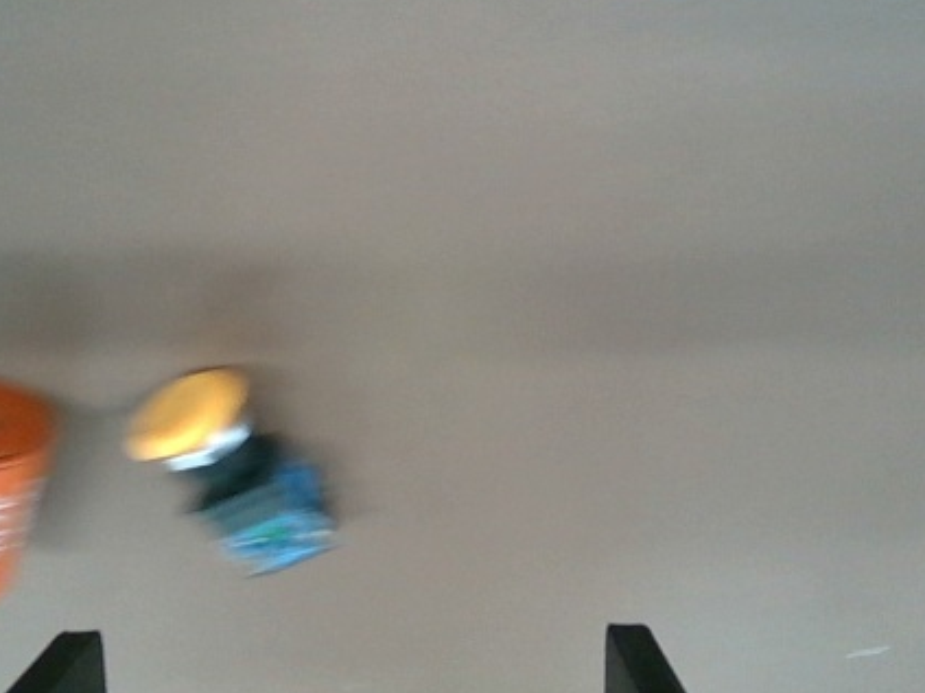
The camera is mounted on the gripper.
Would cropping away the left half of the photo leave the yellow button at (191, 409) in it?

no

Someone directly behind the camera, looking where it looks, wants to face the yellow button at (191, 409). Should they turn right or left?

left

